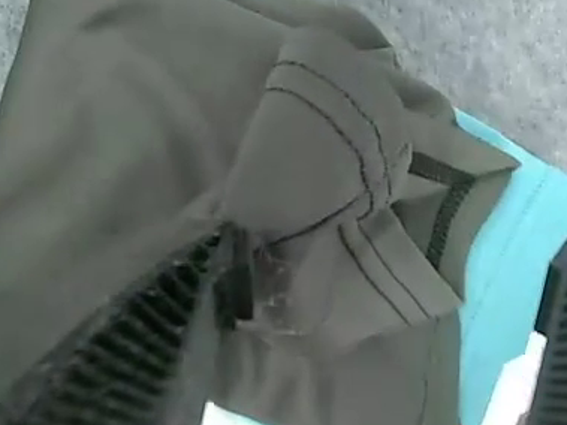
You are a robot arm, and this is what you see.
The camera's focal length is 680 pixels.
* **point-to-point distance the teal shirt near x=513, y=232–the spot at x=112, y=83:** 6.1 inches.
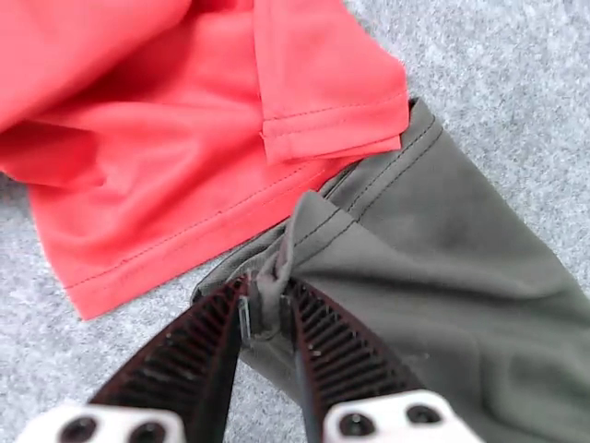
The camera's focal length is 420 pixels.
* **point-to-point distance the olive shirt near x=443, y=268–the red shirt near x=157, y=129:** 5.2 inches.
